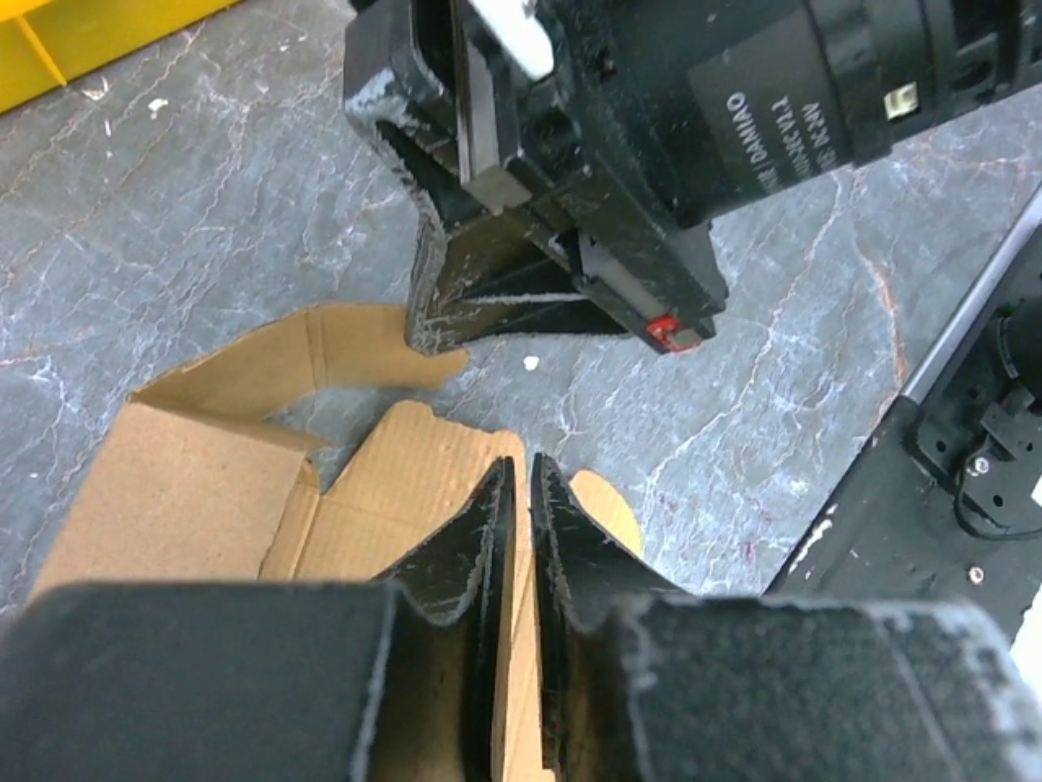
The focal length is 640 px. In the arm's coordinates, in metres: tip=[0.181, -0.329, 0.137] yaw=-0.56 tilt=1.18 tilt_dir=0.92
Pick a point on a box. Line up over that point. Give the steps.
Box: pixel (201, 492)
Spot straight below the gripper: (521, 476)
Error right in the image ≈ -0.077 m
Error up in the image ≈ -0.002 m
Image right, in the arm's axes = (cos(yaw), sin(yaw)) = (cos(-0.56), sin(-0.56)) = (0.847, -0.531)
Image up, in the arm's axes = (-sin(yaw), cos(yaw)) = (0.531, 0.847)
Move = error right * image right + error up * image up = -0.077 * (0.847, -0.531) + (-0.002) * (0.531, 0.847) = (-0.066, 0.039) m
Target = tip + move = (0.181, -0.329) + (-0.066, 0.039) = (0.115, -0.290) m
Distance to move = sqrt((-0.066)^2 + 0.039^2) = 0.077 m
Lined up to begin with (within 0.02 m)? 0.077 >= 0.02, so no
